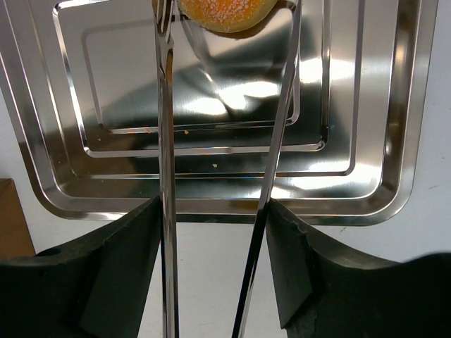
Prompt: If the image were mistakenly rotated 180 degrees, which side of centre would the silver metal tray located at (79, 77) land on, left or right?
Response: Right.

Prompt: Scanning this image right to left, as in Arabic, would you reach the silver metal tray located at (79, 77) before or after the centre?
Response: After.

